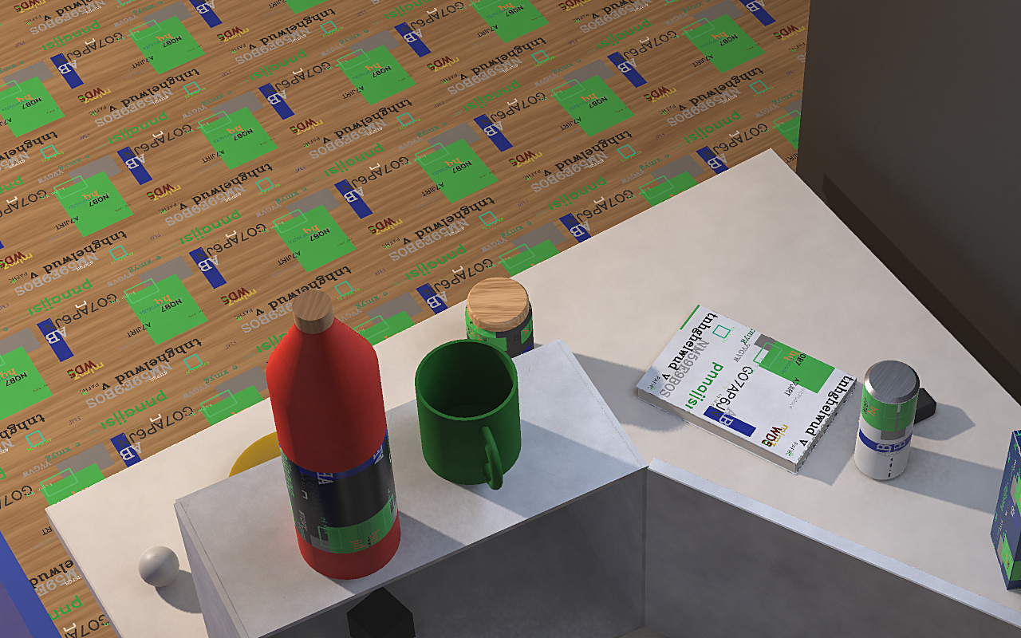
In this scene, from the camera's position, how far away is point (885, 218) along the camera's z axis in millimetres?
2564

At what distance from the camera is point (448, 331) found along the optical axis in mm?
2473

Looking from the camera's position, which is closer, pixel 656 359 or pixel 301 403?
pixel 301 403

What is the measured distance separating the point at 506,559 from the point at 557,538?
0.056 m

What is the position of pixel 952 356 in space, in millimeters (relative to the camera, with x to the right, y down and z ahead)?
(460, 39, 2427)

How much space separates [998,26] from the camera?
2201 mm

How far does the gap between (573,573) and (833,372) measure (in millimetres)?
356

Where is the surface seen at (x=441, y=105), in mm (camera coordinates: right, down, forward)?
(-108, -335, 3662)

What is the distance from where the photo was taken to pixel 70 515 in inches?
92.19

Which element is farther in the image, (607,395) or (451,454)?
(607,395)

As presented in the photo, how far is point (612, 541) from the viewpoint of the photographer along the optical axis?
2210 millimetres

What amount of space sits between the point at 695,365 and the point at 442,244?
1123 millimetres

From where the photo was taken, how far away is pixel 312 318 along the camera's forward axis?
1.747 metres

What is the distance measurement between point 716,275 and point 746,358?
133 millimetres

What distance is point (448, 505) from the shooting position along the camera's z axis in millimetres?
2013

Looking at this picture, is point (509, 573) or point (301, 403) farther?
point (509, 573)

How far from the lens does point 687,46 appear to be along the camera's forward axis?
3.724 meters

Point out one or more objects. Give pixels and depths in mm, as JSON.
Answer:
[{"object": "can", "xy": [886, 419], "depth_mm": 2250}, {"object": "mug", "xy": [467, 393], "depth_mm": 2063}]
